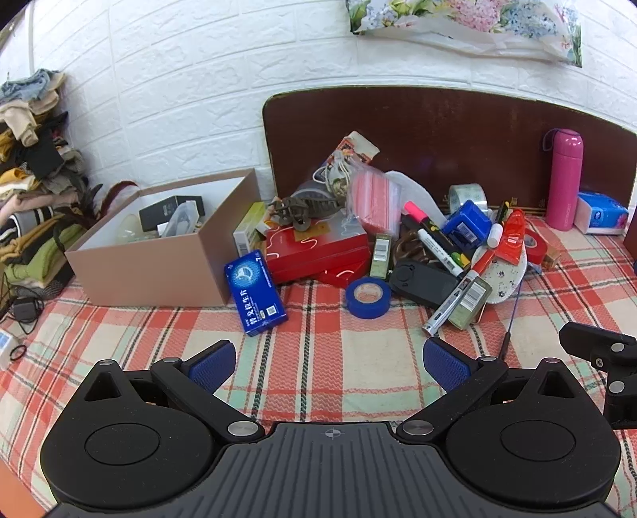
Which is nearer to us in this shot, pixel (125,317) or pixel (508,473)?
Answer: Pixel (508,473).
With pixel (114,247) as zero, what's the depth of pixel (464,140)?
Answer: Pixel (464,140) is 11.3cm farther back.
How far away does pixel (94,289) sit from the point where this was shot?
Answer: Roughly 39.8cm from the viewpoint.
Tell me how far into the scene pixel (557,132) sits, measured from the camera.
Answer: 38.0cm from the camera.
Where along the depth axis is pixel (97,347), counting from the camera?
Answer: Roughly 34.4cm from the viewpoint.
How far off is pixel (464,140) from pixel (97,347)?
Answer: Somewhere around 70.3cm.
